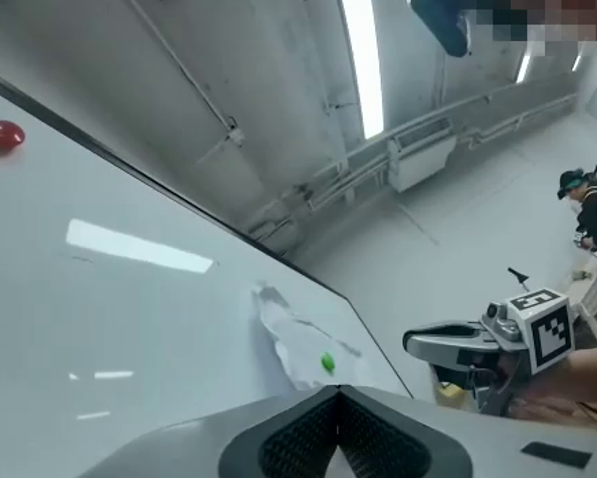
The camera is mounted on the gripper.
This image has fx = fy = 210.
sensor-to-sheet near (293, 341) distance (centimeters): 24
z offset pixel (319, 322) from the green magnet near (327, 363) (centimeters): 12
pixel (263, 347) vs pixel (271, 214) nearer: pixel (263, 347)
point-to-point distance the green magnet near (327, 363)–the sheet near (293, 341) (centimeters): 7
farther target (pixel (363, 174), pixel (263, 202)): pixel (363, 174)
